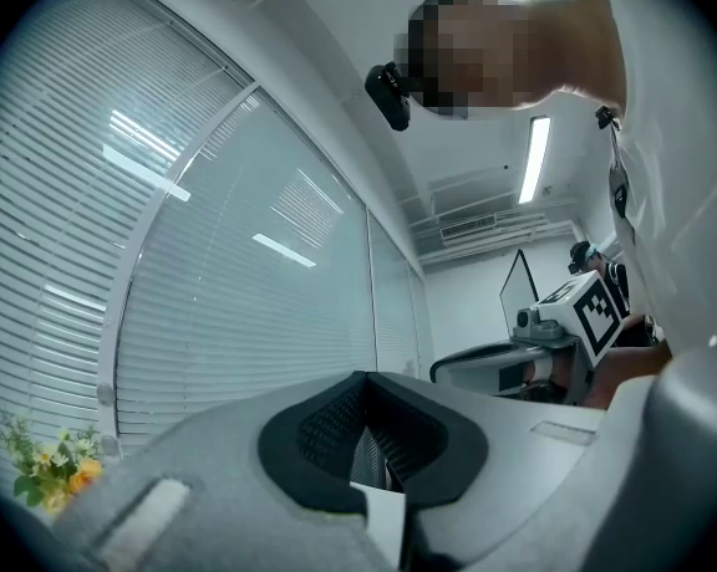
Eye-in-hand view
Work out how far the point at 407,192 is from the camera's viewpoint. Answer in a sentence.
The z-distance from the camera to the point at 407,192 is 2608mm.
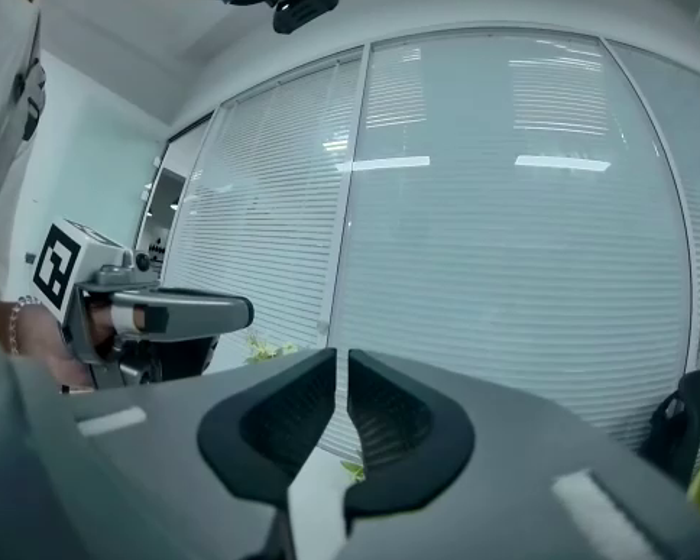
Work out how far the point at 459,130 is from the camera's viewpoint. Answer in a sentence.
The z-distance from the camera to the point at 459,130 is 527mm.
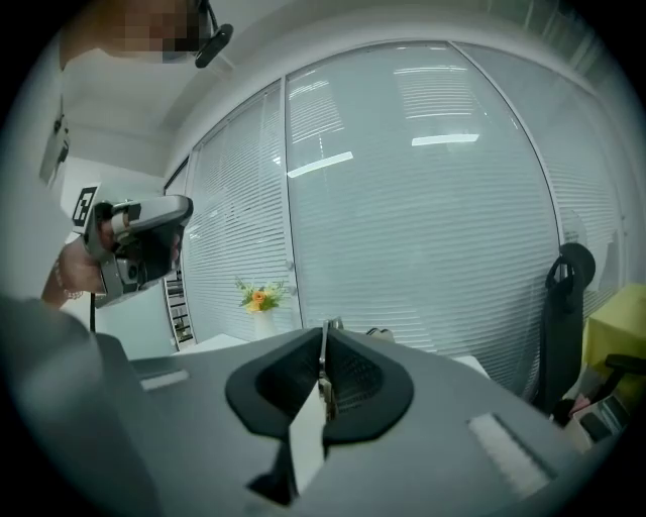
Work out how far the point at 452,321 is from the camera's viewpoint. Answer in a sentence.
The z-distance from the camera to the point at 452,321 is 394mm.
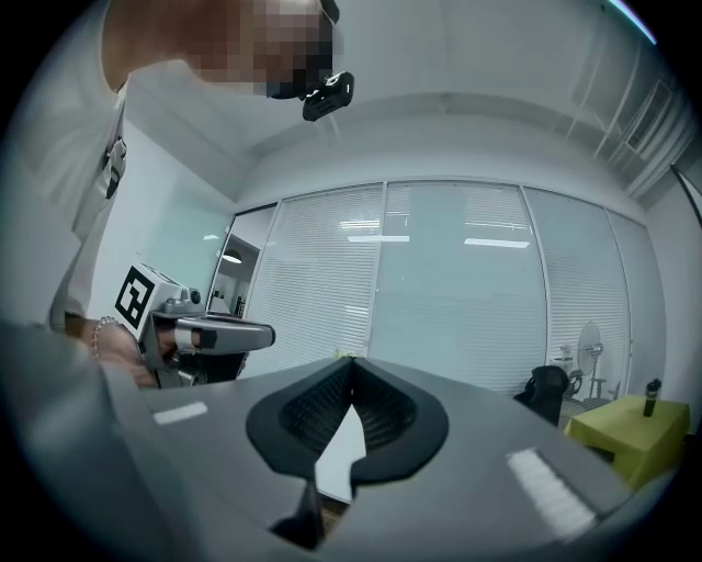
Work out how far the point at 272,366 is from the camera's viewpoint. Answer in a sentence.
The z-distance from the camera to the point at 272,366 is 1091mm.
